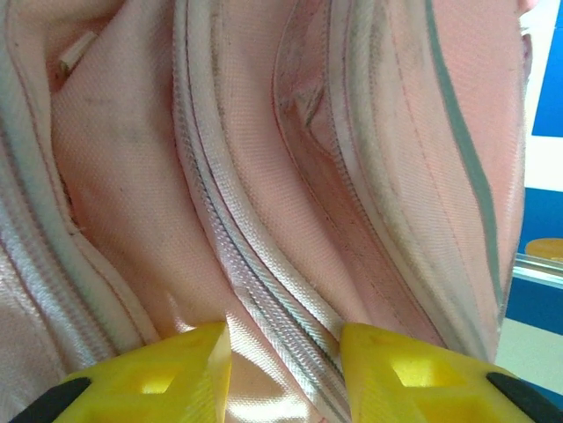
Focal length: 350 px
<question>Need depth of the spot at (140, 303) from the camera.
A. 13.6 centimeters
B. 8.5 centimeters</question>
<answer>B</answer>
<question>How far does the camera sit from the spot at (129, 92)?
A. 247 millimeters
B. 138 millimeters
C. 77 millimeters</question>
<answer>C</answer>
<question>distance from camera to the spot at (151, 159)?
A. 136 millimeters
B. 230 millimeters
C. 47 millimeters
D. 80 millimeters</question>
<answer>D</answer>
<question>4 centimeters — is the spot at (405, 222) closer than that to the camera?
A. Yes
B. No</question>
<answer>B</answer>
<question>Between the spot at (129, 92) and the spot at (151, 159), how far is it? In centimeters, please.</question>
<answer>1.5 centimeters</answer>
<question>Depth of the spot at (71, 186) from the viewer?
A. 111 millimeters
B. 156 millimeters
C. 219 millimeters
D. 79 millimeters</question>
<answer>D</answer>
